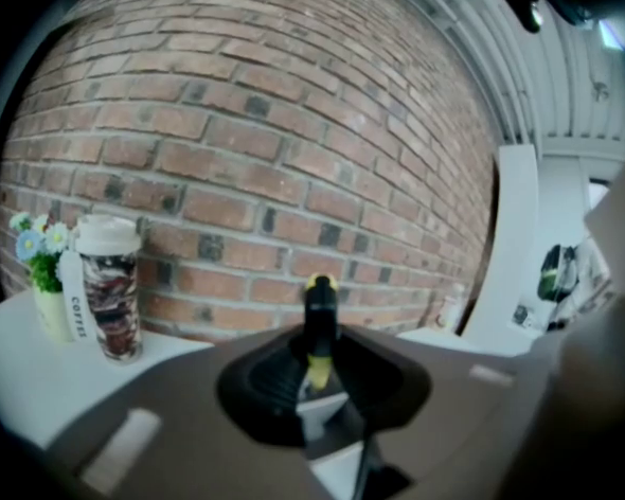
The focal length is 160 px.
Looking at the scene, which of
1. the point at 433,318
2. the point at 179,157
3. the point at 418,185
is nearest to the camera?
the point at 179,157

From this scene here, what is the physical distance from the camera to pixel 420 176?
13.77 inches

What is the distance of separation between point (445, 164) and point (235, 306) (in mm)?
693

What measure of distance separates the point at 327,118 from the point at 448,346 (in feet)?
2.224

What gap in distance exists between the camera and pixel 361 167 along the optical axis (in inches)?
11.13

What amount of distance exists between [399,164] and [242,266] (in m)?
0.396

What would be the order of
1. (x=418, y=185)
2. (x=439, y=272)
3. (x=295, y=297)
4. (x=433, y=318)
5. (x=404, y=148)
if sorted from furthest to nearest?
(x=433, y=318) → (x=439, y=272) → (x=418, y=185) → (x=404, y=148) → (x=295, y=297)

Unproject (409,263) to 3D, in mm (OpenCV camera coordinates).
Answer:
(265, 37, 395)

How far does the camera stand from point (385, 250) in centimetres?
34.9

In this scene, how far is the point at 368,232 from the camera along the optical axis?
12.56 inches

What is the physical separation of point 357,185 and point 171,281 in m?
0.364

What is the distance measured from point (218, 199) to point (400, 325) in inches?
22.86

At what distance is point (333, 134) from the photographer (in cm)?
24.8

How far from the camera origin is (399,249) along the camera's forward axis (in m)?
0.368

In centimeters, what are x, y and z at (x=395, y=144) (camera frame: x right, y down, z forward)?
(19.1, -24.4, 30.1)

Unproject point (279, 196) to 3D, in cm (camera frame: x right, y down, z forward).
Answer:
(-5.3, -8.4, 24.1)

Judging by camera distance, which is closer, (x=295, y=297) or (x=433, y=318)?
(x=295, y=297)

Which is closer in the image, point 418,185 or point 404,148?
point 404,148

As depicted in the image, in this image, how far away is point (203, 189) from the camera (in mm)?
198

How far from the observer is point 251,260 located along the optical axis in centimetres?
24.6

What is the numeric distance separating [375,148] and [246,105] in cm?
25.5

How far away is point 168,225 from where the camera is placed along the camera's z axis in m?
0.189

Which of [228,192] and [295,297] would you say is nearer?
[228,192]
